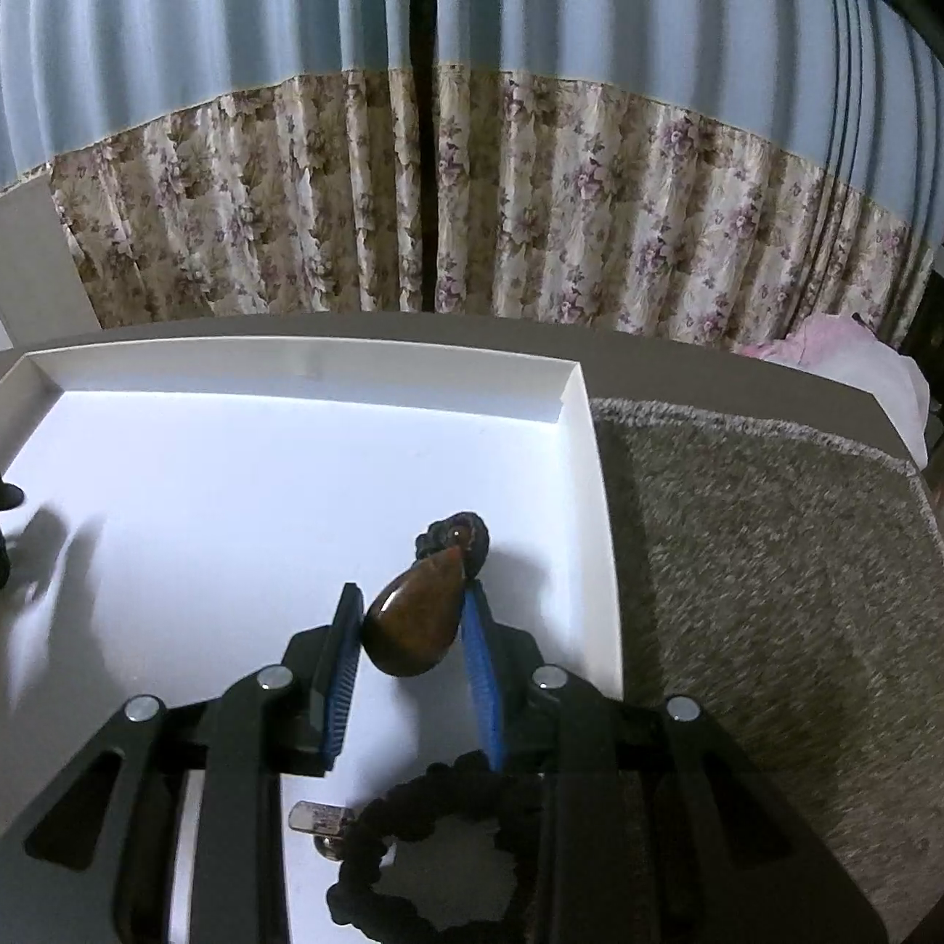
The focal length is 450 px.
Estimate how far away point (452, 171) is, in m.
0.953
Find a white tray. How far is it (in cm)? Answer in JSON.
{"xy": [208, 486], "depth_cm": 17.7}
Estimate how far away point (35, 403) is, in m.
0.215
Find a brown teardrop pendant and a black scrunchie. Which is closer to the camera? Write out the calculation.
Brown teardrop pendant: at (414, 617), depth ≈ 11.1 cm
Black scrunchie: at (466, 791), depth ≈ 8.9 cm
Depths: 8.9 < 11.1
Closer to the camera: black scrunchie
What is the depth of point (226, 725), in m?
0.063
